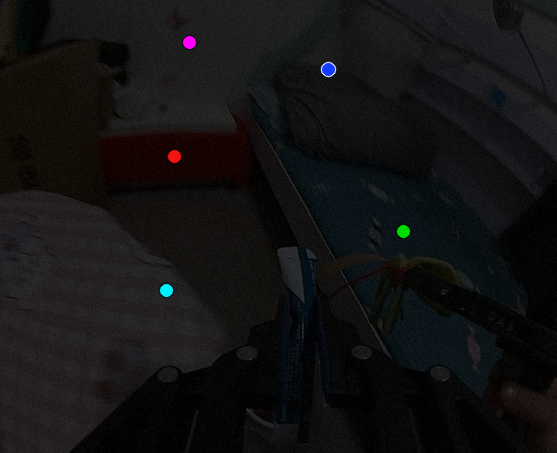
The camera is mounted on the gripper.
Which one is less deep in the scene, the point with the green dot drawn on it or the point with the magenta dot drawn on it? The point with the green dot drawn on it.
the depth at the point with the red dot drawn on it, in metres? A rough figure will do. About 1.13 meters.
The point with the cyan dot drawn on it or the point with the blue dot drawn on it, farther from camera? The point with the blue dot drawn on it.
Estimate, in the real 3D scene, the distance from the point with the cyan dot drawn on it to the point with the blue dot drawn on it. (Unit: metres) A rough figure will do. About 1.55 meters.
